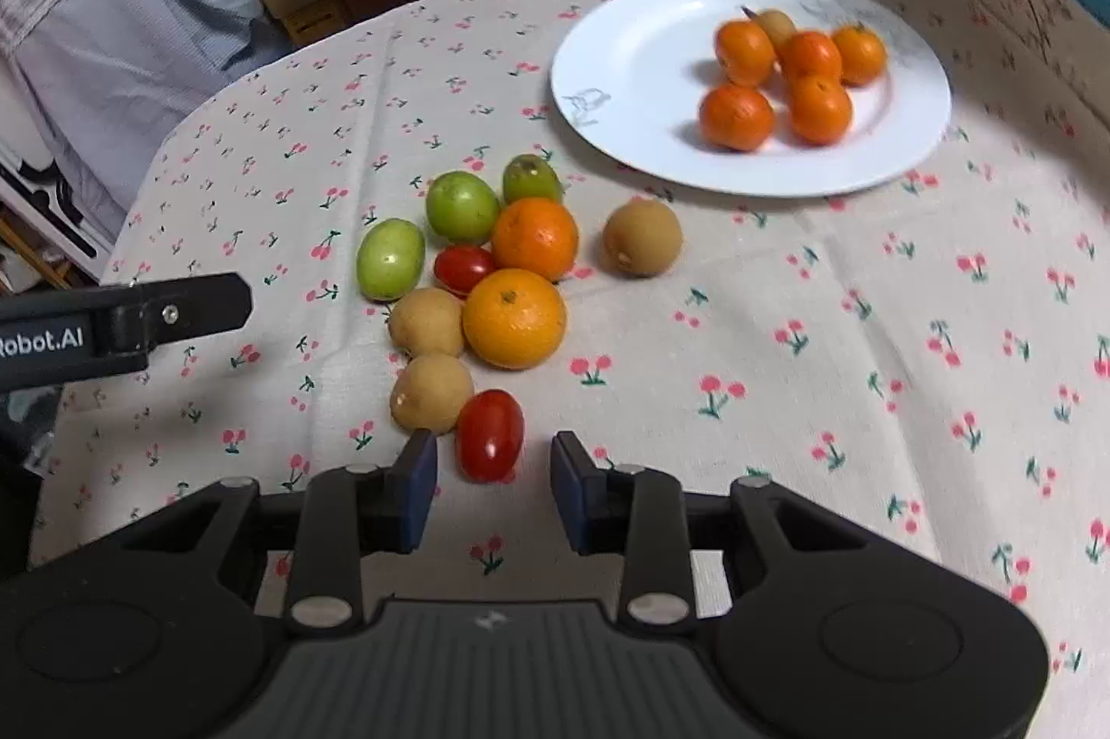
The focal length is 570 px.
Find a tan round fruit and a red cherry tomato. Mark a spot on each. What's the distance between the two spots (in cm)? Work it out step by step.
Tan round fruit: at (426, 321), depth ≈ 19.7 cm
Red cherry tomato: at (486, 439), depth ≈ 16.7 cm
Offset in the image plane ≈ 4.0 cm
Depth offset = 19.7 − 16.7 = 3.0 cm
Straight-line distance = √(offset in the image plane² + depth offset²) = √(4.0² + 3.0²) = 5.0 cm
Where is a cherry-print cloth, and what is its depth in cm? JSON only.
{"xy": [900, 349], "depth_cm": 15.1}
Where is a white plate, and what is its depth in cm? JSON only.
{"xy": [635, 67], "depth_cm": 27.2}
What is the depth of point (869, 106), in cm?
20.9
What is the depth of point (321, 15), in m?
0.605
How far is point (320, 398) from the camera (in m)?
0.219
